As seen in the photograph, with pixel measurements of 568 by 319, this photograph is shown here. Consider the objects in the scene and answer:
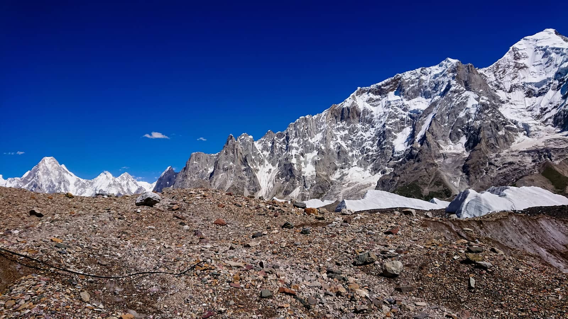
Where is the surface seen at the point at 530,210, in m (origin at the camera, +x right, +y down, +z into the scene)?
(44.29, 9.23, 56.78)

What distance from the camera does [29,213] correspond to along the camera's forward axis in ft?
64.0

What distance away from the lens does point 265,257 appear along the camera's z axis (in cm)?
1727

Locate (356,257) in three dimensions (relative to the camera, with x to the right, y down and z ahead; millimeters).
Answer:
(4026, 5437, 17422)

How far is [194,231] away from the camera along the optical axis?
2036 cm

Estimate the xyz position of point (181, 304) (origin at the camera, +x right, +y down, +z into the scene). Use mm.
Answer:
(-3856, 5486, 11883)

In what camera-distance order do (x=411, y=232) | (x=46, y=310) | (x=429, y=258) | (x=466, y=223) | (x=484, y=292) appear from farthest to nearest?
1. (x=466, y=223)
2. (x=411, y=232)
3. (x=429, y=258)
4. (x=484, y=292)
5. (x=46, y=310)

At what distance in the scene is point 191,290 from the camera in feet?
42.0

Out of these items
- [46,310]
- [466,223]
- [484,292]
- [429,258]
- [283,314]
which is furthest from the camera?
[466,223]

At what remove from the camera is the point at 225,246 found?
18500mm

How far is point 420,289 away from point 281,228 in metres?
9.82

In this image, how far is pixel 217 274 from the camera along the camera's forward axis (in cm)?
1417

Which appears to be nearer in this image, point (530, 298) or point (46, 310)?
point (46, 310)

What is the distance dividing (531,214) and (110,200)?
6195 centimetres

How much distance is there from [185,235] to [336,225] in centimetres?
1029

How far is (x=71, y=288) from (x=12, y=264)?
2.82m

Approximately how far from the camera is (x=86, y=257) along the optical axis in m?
14.2

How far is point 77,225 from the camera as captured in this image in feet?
58.9

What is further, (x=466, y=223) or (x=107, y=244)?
(x=466, y=223)

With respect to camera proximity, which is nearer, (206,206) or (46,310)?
(46,310)

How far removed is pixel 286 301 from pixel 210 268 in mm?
3982

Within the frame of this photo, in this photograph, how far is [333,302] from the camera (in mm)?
13438

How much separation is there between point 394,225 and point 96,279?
60.6 feet
